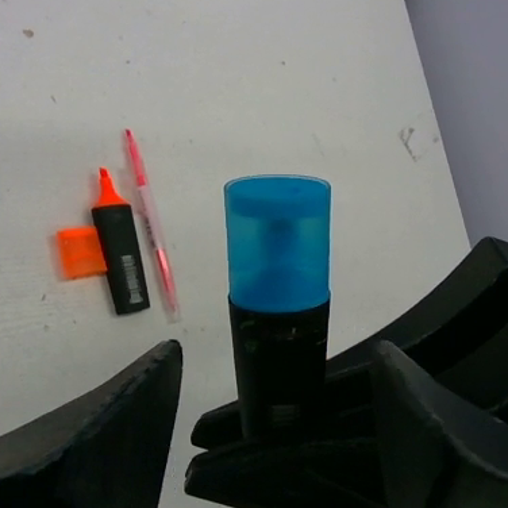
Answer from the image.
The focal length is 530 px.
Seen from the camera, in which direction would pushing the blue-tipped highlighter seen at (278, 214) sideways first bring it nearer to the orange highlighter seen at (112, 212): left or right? left
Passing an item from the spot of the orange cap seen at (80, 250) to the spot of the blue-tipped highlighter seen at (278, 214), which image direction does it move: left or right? right
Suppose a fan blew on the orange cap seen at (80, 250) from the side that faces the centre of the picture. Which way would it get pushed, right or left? left
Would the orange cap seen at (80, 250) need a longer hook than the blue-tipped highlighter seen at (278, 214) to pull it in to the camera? yes
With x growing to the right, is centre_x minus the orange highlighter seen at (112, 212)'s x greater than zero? yes
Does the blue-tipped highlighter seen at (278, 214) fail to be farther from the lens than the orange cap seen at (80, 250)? yes
